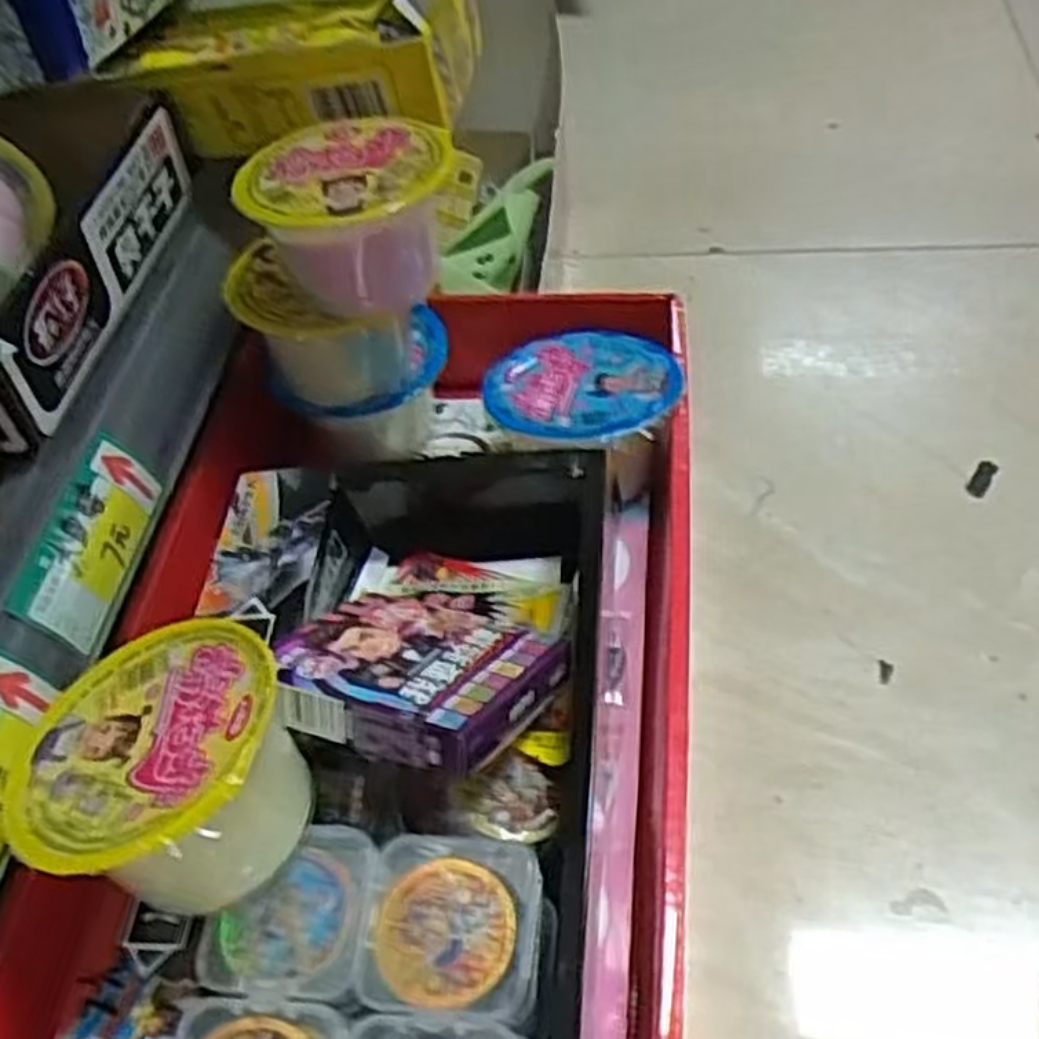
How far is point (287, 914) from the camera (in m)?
0.35
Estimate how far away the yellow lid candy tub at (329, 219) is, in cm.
47.4
